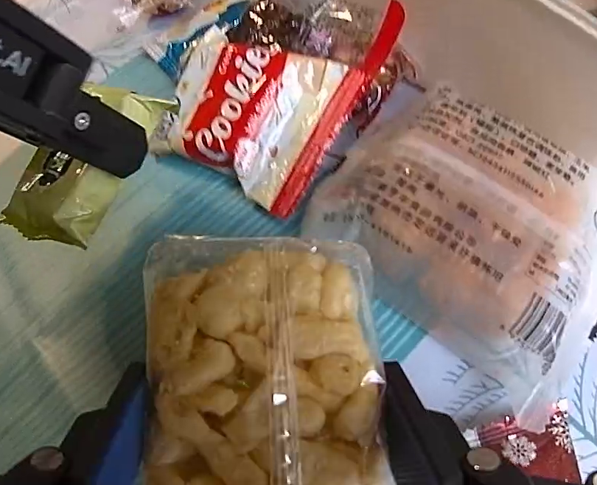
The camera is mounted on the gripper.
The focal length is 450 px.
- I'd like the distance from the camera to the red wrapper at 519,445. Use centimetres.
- 12.5 cm
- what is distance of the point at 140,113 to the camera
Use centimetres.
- 15.0 cm
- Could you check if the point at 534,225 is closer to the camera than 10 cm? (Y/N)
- N
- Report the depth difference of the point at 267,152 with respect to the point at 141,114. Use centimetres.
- 3.0 cm
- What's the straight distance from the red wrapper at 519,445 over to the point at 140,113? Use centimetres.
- 17.4 cm
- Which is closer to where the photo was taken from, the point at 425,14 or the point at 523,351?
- the point at 523,351
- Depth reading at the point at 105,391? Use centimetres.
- 15.7 cm
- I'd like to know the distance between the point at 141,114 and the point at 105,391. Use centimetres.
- 10.6 cm
